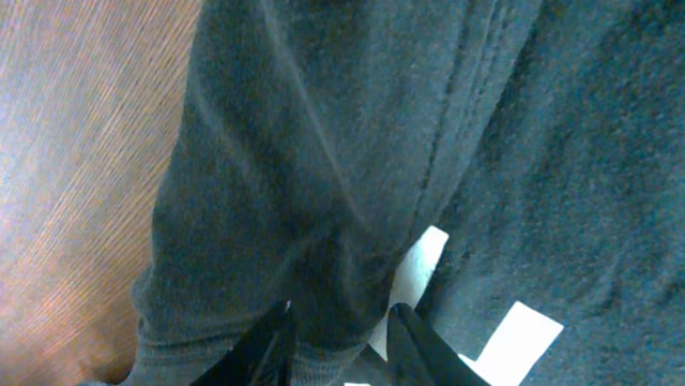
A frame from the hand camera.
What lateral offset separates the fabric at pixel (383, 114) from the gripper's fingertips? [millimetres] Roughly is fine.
right by 10 mm
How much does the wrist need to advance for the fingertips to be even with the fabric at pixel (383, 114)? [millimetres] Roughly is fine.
8 mm
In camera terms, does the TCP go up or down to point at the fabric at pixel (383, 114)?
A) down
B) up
B
